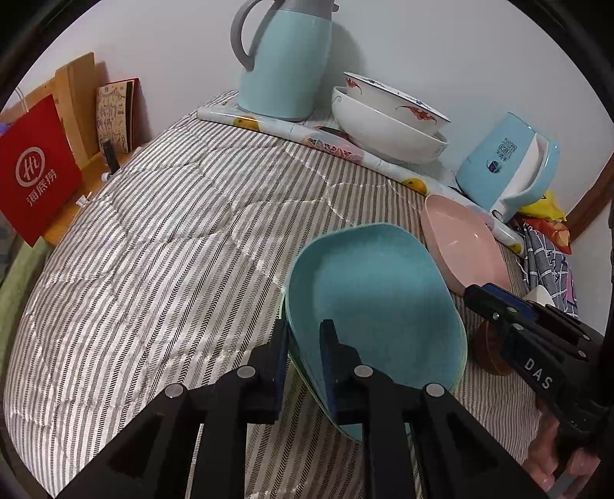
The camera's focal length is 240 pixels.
[request] How far back is the spot at pixel (x=268, y=245) relative to the teal square plate located at (x=376, y=299), as seen by the camera?
[1] 0.031 m
[2] 0.045 m
[3] 0.014 m
[4] 0.021 m
[reply] [2] 0.045 m
[request] How far from the spot at pixel (x=118, y=314) is the teal square plate located at (x=376, y=299)?
[1] 0.087 m
[2] 0.190 m
[reply] [2] 0.190 m
[request] Check: the spot at pixel (x=118, y=314) nearer than 0.2 m to camera?
[1] Yes
[2] No
[reply] [1] Yes
[request] Estimate depth: the spot at pixel (x=296, y=423).
[1] 0.262 m
[2] 0.185 m
[3] 0.131 m
[4] 0.371 m
[reply] [3] 0.131 m
[request] Looking at this photo, what's the depth of the spot at pixel (x=367, y=234)?
[1] 0.049 m
[2] 0.027 m
[3] 0.156 m
[4] 0.087 m
[reply] [3] 0.156 m
[request] Let me know the depth of the spot at pixel (x=168, y=256).
[1] 0.330 m
[2] 0.169 m
[3] 0.641 m
[reply] [2] 0.169 m
[request] Along the viewing direction, how far away is the spot at pixel (x=429, y=208)?
[1] 0.267 m
[2] 0.179 m
[reply] [1] 0.267 m
